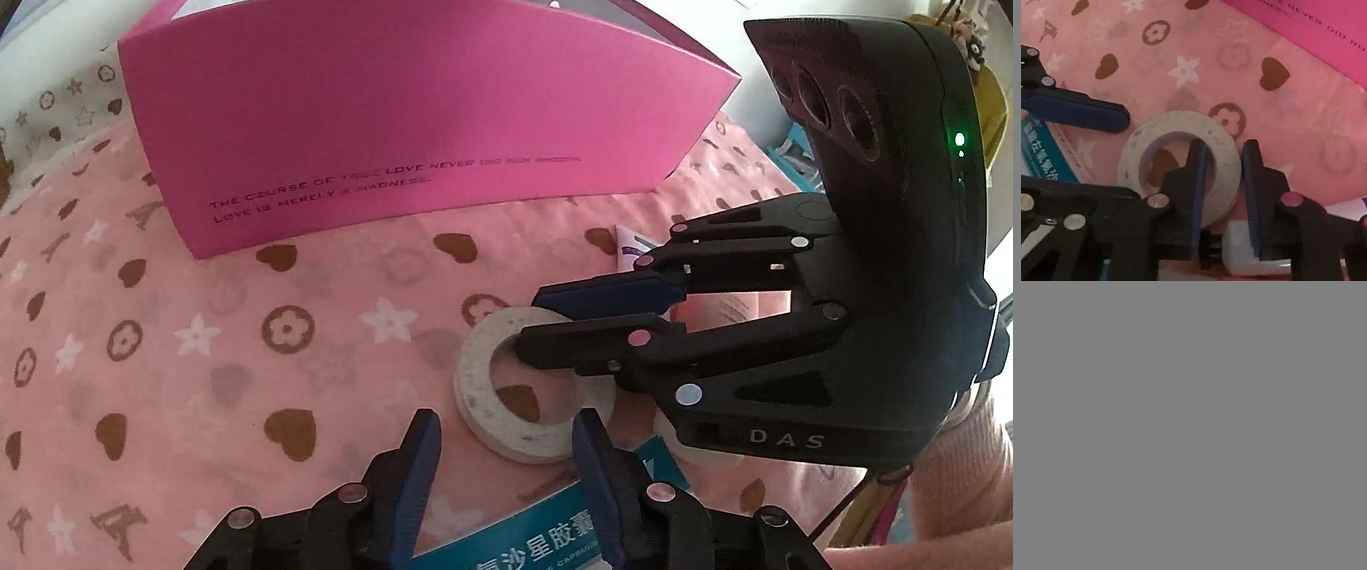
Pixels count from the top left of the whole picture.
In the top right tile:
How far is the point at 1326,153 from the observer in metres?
0.12

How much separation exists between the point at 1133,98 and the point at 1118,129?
0.02 m

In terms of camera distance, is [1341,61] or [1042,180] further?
[1341,61]

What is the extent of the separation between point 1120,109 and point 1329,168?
0.354ft

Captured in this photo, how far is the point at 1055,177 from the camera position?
0.13m

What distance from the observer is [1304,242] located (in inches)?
2.61

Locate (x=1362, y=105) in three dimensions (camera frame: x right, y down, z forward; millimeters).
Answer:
(87, -15, 121)

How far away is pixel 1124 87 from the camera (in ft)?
0.52

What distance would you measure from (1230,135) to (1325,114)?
49 mm

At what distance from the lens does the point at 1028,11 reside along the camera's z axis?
0.21m

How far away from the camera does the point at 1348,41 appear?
10.6 centimetres

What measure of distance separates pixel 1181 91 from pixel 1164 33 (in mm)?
46

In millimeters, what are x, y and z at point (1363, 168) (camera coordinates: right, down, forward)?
(79, 17, 112)

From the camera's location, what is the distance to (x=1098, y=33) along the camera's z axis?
17.9 centimetres

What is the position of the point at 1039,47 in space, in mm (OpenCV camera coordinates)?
(-129, -68, 190)

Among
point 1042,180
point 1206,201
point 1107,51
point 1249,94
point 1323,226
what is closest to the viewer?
point 1323,226

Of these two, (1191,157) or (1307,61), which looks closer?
(1191,157)

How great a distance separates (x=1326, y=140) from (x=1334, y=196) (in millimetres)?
28

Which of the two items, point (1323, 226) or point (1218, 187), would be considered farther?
point (1218, 187)

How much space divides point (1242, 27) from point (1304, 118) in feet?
0.23

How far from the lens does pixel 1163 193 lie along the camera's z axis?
9.2cm

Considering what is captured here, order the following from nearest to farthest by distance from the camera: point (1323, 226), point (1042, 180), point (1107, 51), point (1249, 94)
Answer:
point (1323, 226) → point (1042, 180) → point (1249, 94) → point (1107, 51)

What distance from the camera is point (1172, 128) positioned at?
132 millimetres
